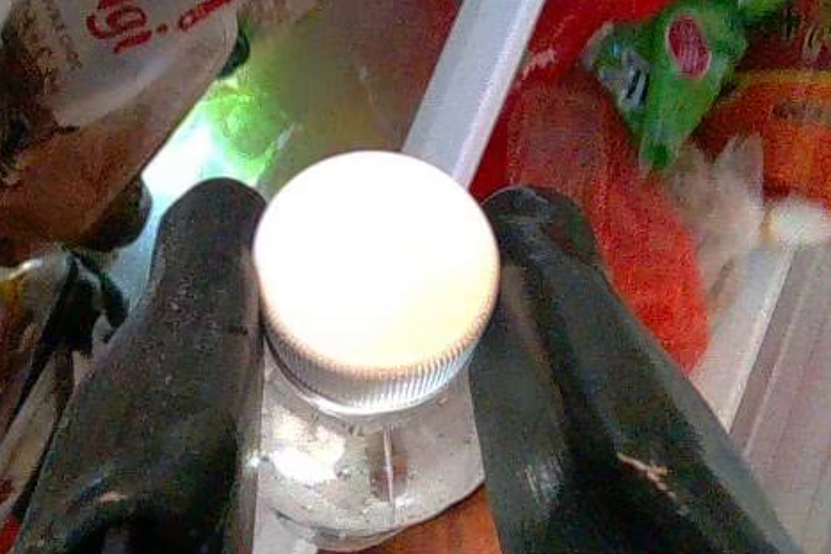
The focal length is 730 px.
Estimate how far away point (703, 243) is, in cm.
32.9
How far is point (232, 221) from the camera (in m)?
0.086
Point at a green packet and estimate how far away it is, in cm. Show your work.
Location: (666, 68)
Endpoints: (618, 108), (744, 43)
Apparent span = √((744 - 618)² + (108 - 43)²) = 142 px
Actual span ≈ 6.5 cm
Distance = focal length · actual span / apparent span = 730 · 6.5 / 142 = 33.4 cm
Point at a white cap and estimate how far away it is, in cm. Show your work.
Location: (376, 252)
Endpoints: (358, 151), (401, 408)
Apparent span = √((401 - 358)² + (408 - 151)²) = 261 px
Actual span ≈ 3.0 cm
Distance = focal length · actual span / apparent span = 730 · 3.0 / 261 = 8.4 cm
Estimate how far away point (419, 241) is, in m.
0.082
